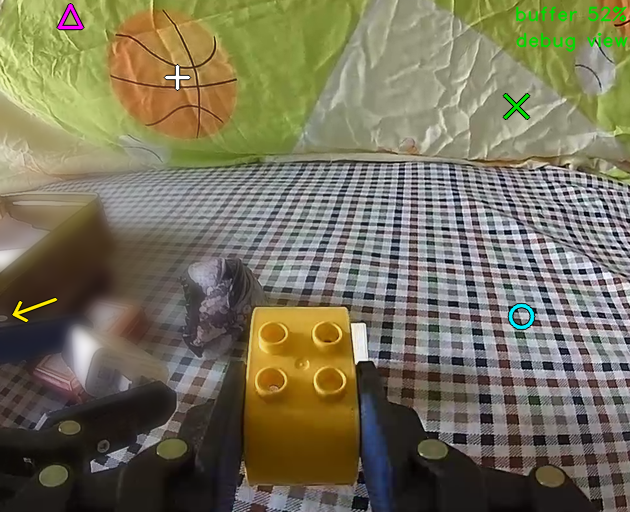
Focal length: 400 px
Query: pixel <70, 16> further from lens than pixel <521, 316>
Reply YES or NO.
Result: YES
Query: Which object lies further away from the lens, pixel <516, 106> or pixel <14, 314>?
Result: pixel <516, 106>
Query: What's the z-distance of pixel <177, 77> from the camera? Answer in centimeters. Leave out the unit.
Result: 39.0
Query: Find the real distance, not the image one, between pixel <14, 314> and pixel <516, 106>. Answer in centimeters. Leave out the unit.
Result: 50.3
